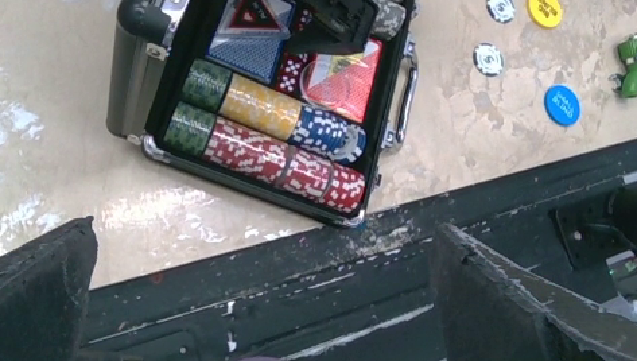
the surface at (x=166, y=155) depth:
0.47 m
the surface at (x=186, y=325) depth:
0.49 m
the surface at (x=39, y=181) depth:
0.46 m
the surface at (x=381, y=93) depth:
0.57 m
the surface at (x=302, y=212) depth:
0.53 m
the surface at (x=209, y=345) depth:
0.49 m
